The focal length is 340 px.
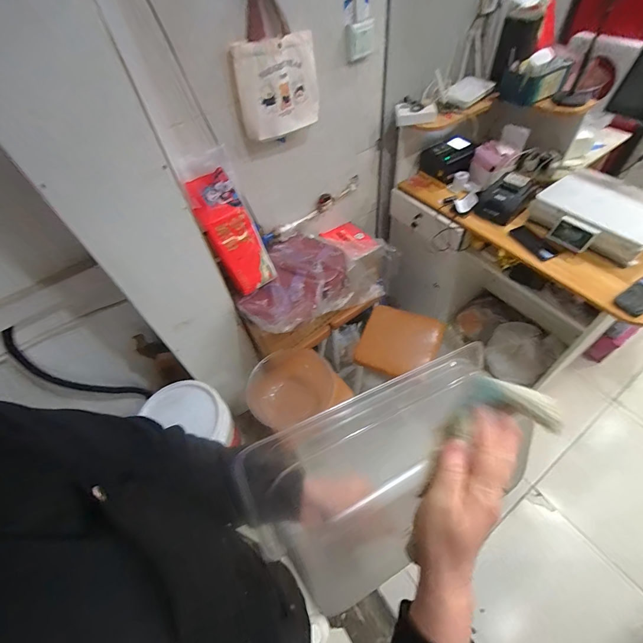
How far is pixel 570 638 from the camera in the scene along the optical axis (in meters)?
1.07

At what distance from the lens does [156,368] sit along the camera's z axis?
4.078ft

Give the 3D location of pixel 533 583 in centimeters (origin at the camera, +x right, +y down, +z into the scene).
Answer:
(72.8, 90.0, 116.2)

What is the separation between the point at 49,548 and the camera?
0.651 feet

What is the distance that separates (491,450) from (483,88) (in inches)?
54.17

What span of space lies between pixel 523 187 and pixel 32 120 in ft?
4.44

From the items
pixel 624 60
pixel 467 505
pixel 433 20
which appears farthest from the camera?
pixel 624 60

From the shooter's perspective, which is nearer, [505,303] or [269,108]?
[269,108]

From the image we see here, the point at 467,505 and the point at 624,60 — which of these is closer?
the point at 467,505

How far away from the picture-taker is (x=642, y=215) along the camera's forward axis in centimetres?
101.7

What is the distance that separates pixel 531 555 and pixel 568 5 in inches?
87.18

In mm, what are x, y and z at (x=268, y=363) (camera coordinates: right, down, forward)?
(-189, 147, 1194)

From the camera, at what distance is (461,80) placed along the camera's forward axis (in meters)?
1.26

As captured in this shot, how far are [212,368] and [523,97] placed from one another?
149.2cm

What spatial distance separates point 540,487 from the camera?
4.464 ft

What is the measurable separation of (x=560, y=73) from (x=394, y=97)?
0.55m

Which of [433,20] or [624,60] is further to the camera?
[624,60]

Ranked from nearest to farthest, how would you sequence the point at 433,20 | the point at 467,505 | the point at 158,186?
the point at 467,505 < the point at 158,186 < the point at 433,20

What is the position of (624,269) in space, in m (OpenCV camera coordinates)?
(0.914, -0.157, 1.019)

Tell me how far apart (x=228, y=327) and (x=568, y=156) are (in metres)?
1.49

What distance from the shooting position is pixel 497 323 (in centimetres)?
163.4

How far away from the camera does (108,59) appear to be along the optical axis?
66.9 centimetres

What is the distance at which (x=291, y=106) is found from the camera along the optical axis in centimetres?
96.5
